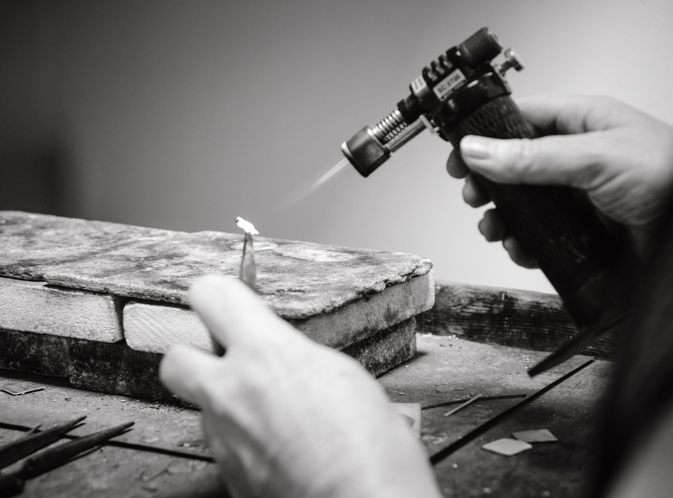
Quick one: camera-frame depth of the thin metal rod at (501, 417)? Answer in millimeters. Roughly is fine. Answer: 477mm
